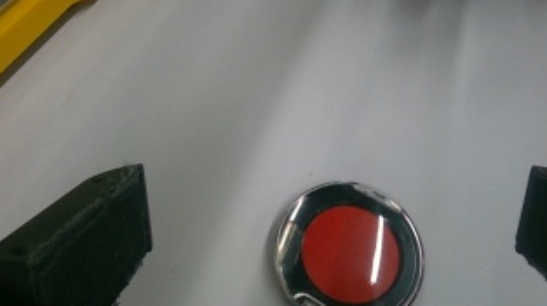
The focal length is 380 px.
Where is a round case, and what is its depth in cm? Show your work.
Pixel: (351, 256)
Edge pixels: (299, 305), (398, 207)
Span in the image = √((398 − 299)² + (305 − 207)²) = 139 px
Real span ≈ 5.9 cm
Depth = focal length × real span ÷ span in the image = 380 × 5.9 ÷ 139 = 16.1 cm
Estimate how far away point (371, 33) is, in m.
0.23
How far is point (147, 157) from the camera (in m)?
0.18
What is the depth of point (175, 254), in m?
0.15
